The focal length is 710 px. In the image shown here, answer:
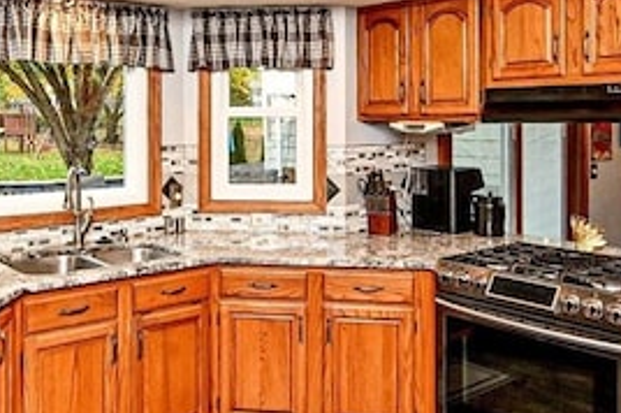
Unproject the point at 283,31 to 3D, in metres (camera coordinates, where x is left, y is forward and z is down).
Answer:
(0.15, 3.67, -0.92)

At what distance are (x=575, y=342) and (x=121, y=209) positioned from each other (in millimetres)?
2116

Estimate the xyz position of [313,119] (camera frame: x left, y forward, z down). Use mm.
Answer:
(-4, 3810, -470)

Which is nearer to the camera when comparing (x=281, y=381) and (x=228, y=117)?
(x=281, y=381)

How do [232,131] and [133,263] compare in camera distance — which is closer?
[133,263]

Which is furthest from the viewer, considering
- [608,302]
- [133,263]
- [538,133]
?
[538,133]

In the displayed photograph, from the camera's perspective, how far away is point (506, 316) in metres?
2.86

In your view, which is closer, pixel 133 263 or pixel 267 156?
pixel 133 263

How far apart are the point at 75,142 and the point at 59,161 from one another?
0.13m

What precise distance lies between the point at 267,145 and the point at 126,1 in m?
1.08

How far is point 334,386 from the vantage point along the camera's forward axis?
324 centimetres

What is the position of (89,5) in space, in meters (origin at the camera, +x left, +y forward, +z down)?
(1.08, 3.29, -0.97)

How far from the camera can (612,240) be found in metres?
3.46

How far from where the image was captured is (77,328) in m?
2.73

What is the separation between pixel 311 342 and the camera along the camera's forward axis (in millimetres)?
3216

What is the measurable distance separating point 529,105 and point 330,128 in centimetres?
102

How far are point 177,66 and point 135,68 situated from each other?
27cm

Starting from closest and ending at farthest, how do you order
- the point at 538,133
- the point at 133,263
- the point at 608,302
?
the point at 608,302 < the point at 133,263 < the point at 538,133

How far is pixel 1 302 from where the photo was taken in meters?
2.41

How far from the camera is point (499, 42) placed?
3.30 metres

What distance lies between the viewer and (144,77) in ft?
11.9

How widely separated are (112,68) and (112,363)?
5.04 ft

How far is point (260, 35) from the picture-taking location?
3.66 m
